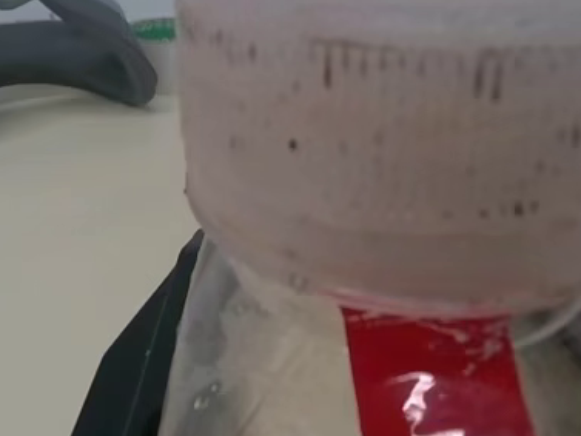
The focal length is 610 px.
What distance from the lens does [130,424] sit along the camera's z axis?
64 mm

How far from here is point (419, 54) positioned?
86 millimetres

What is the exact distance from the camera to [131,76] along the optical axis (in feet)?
1.482

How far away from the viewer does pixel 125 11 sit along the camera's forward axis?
0.527 m
